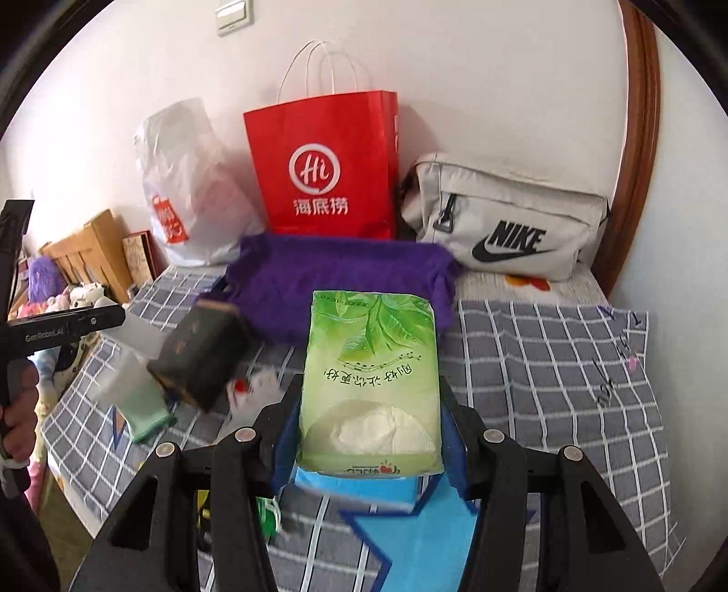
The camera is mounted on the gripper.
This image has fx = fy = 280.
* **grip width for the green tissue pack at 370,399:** 0.048 meters
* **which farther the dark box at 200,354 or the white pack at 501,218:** the white pack
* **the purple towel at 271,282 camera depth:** 0.431 meters
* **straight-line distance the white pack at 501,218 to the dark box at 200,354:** 0.432 meters
